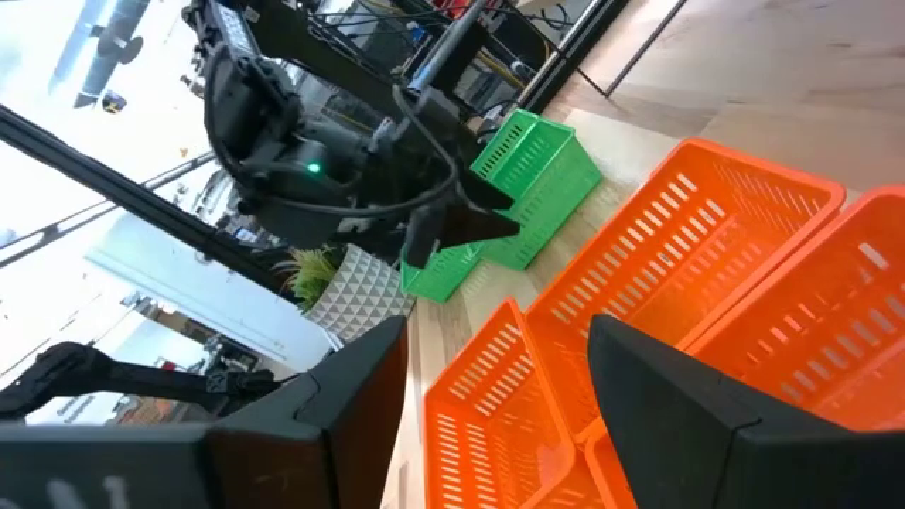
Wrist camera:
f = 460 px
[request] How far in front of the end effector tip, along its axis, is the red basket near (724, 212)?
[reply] 7.3 inches.
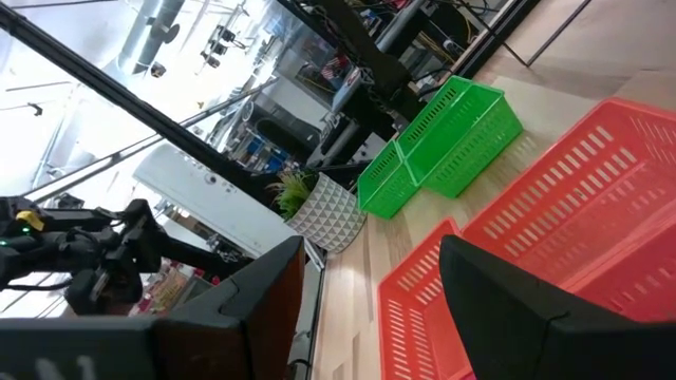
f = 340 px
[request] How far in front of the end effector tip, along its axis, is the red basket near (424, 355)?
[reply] 6.1 inches.
